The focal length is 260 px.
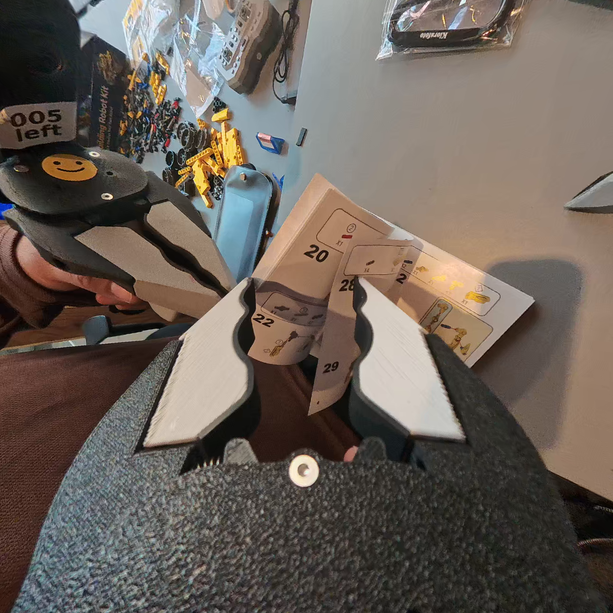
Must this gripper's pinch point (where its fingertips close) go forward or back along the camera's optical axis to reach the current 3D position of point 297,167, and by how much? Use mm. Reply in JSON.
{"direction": "forward", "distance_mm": 104}

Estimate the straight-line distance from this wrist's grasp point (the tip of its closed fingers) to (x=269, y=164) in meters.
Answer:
0.30

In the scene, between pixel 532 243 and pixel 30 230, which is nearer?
pixel 30 230

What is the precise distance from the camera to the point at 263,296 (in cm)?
14.4

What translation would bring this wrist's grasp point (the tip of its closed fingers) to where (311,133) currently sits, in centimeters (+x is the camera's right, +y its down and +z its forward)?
(0.5, -15.0, 9.1)

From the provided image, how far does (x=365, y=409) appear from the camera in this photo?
7.0 cm

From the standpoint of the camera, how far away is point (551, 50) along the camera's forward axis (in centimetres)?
14.9

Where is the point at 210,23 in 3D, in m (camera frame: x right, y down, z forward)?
(-0.150, -0.442, 0.402)

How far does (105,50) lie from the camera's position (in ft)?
1.78

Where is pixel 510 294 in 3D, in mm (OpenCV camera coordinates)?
(131, -8, 165)

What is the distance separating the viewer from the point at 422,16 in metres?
0.18

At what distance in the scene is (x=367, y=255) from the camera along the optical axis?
148 millimetres

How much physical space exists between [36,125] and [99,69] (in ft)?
2.13

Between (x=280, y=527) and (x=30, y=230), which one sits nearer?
(x=280, y=527)

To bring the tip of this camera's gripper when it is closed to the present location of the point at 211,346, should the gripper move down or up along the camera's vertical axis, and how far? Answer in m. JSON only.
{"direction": "down", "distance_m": 0.028}

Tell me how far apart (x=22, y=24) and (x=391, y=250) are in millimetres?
190

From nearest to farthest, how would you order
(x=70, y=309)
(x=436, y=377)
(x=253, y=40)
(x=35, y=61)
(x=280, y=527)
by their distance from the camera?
(x=280, y=527), (x=436, y=377), (x=35, y=61), (x=253, y=40), (x=70, y=309)

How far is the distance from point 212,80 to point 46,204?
0.43m

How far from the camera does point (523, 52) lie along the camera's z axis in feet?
0.51

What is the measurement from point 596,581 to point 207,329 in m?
0.54

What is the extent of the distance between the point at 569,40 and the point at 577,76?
21 mm

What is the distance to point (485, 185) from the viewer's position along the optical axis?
17.2cm

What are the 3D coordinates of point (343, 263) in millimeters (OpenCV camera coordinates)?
(21, -24, 143)

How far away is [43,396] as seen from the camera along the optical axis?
17.3cm

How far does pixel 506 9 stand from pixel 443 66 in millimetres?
37

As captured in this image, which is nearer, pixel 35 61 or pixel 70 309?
pixel 35 61

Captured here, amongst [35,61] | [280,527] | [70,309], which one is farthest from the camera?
[70,309]
